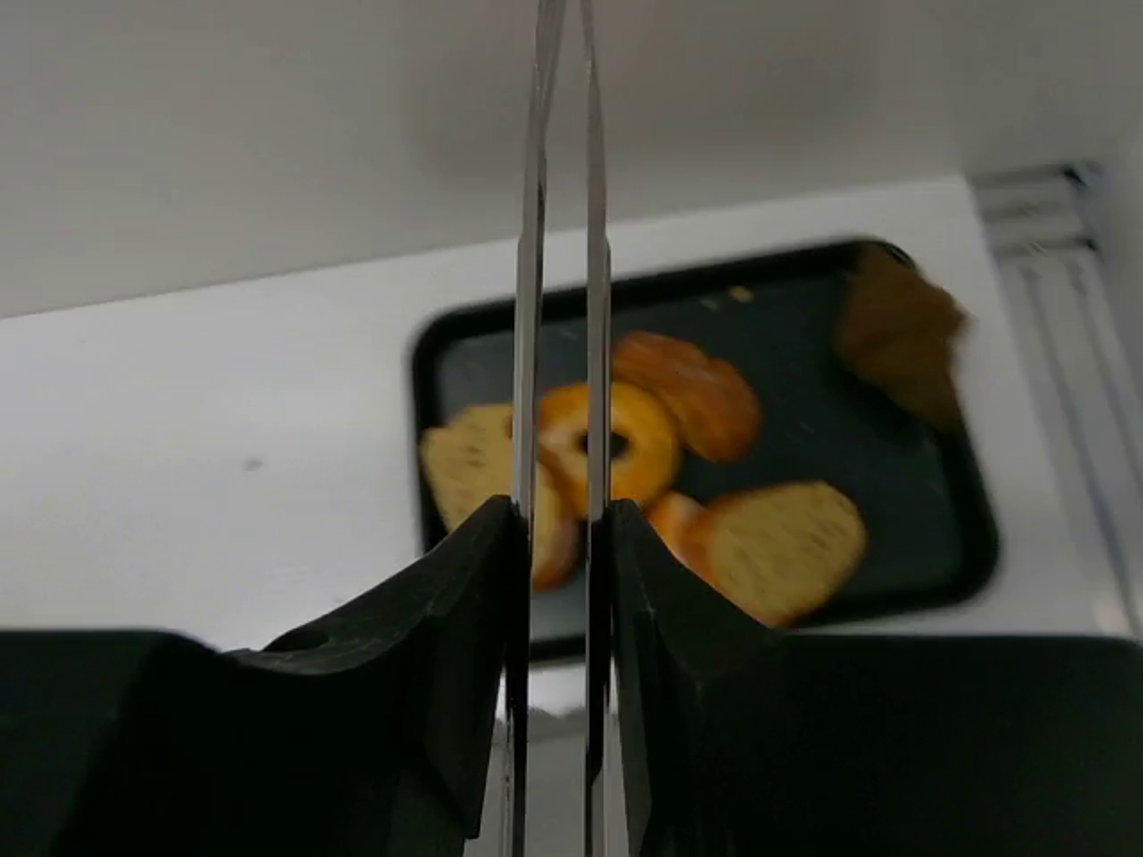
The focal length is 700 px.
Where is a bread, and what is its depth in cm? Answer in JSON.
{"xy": [775, 549], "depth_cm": 38.7}
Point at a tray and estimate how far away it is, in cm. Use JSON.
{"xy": [831, 429], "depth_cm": 45.2}
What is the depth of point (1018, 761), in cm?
3.0
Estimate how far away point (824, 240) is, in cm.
47.9
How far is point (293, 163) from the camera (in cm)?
41.4
